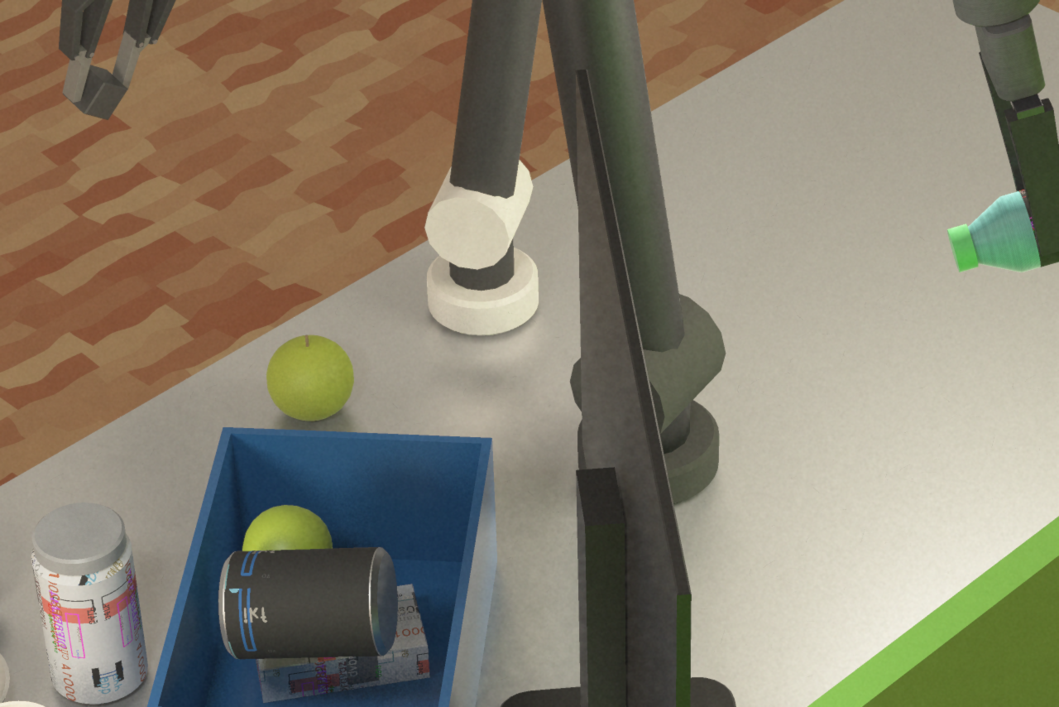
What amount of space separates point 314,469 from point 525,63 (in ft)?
1.222

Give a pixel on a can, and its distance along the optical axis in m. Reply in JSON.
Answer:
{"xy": [309, 603], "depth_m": 2.052}

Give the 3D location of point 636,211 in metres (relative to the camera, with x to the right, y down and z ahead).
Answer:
(0.078, -0.103, 2.224)

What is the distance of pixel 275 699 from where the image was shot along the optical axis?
2188 millimetres

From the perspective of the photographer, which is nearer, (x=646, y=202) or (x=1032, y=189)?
(x=1032, y=189)

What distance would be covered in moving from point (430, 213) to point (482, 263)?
61 millimetres

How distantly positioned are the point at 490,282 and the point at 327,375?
18.4 centimetres

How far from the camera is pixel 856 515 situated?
2339mm

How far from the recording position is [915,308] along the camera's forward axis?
8.346ft

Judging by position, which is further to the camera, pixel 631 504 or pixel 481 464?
pixel 481 464

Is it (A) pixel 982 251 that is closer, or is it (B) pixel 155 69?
(A) pixel 982 251

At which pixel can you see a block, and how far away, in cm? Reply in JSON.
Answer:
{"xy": [100, 93], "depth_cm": 251.1}

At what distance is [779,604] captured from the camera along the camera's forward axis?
2261 millimetres

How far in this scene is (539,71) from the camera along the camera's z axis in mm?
4141

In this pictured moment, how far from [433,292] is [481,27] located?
261mm

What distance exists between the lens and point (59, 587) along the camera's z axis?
6.960 ft

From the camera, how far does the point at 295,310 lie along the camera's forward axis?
12.229 feet

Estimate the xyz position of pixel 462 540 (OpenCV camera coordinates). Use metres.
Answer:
(-0.050, 0.140, 2.289)

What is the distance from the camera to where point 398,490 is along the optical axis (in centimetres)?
226.5
